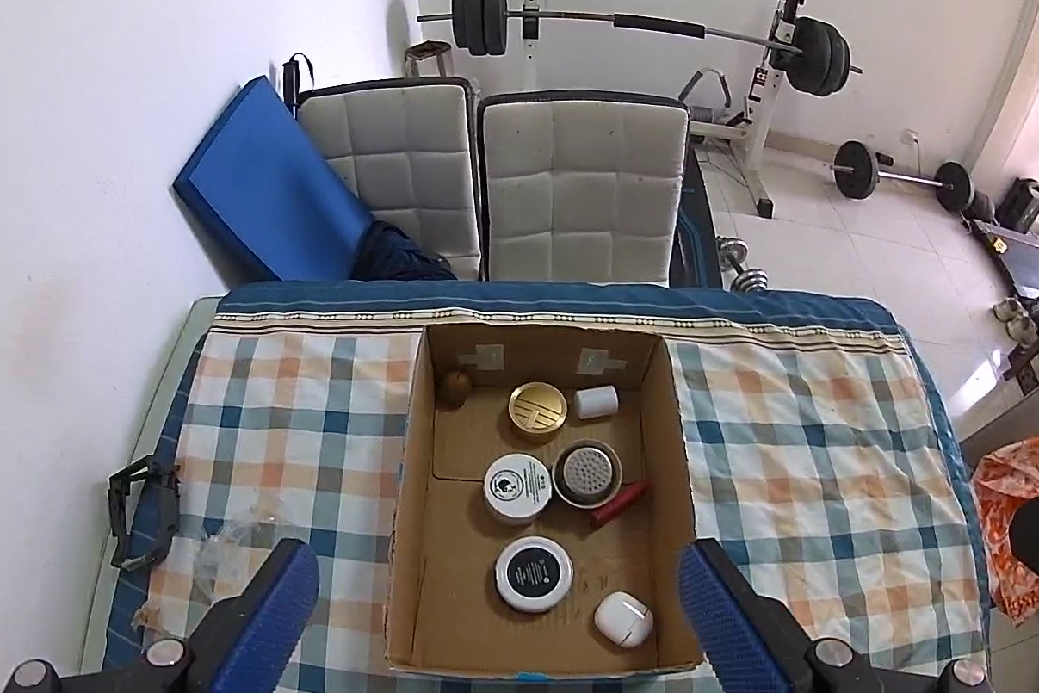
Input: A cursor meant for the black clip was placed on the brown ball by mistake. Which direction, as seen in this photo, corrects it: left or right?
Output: Left.
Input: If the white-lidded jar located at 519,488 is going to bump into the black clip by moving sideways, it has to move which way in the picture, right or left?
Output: Left.
